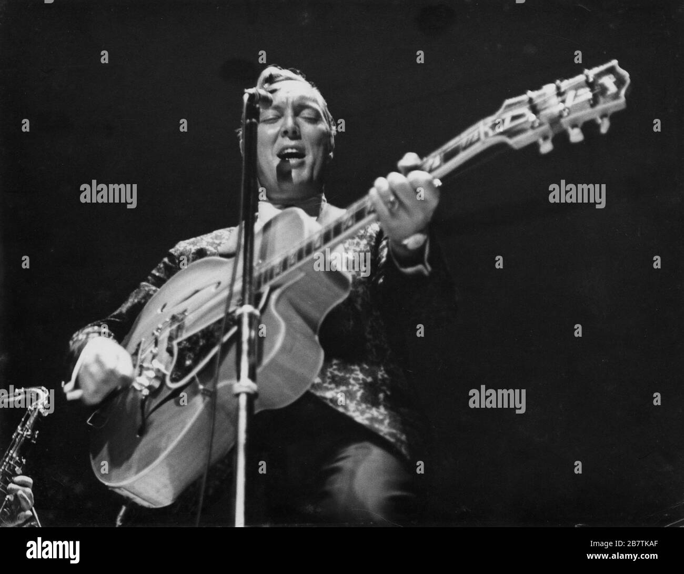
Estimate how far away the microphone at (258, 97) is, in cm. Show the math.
Opposite edges: (244, 91), (272, 102)
Actual size parallel to the image plane ≈ 7.8 cm
Size in the image = √((272 − 244)² + (102 − 91)²) = 30 px
Focal length ≈ 870 px
Distance from the camera = focal length × actual size ÷ size in the image = 870 × 7.8 ÷ 30 = 226.2 cm
